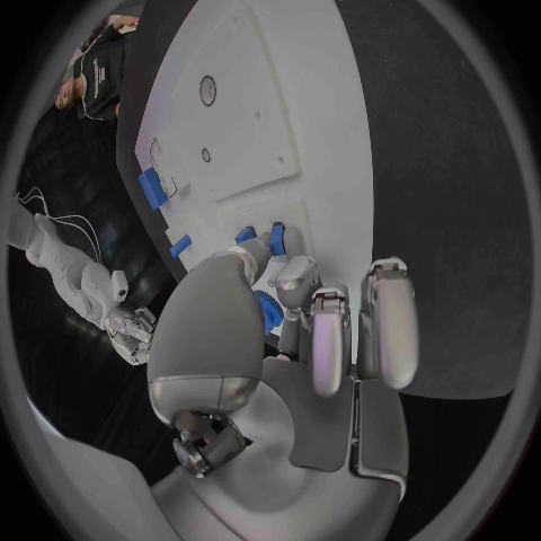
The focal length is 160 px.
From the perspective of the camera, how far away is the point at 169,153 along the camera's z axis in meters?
0.145

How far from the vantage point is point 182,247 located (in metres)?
0.220

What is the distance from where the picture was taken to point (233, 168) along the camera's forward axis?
12.0cm

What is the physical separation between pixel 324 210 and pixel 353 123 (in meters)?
0.055

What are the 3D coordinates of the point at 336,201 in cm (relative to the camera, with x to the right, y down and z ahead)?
(4.6, -4.1, 10.1)

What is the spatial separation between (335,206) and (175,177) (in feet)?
0.615

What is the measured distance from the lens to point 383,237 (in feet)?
0.314

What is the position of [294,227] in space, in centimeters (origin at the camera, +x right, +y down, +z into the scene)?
(1.8, -3.0, 12.4)

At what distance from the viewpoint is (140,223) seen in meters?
0.752

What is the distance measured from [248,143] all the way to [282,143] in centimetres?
2.9

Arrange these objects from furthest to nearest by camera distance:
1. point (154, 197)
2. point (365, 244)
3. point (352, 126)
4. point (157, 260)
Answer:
1. point (157, 260)
2. point (154, 197)
3. point (365, 244)
4. point (352, 126)

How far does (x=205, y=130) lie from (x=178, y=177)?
0.252 feet

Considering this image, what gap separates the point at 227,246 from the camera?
0.190m

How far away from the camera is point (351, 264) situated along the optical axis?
122 millimetres

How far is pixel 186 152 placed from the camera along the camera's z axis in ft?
0.476

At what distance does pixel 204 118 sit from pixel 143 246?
107.4 centimetres

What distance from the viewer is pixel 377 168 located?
0.075m

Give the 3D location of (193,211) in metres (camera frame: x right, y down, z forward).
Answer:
(-0.120, -0.073, 0.205)

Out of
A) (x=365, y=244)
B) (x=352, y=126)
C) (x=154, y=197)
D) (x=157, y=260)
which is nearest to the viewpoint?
(x=352, y=126)

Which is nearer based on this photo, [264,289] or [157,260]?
[264,289]

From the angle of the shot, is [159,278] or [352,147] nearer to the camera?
[352,147]

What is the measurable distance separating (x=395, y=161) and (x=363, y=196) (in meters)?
0.029

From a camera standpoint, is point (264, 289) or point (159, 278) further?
point (159, 278)
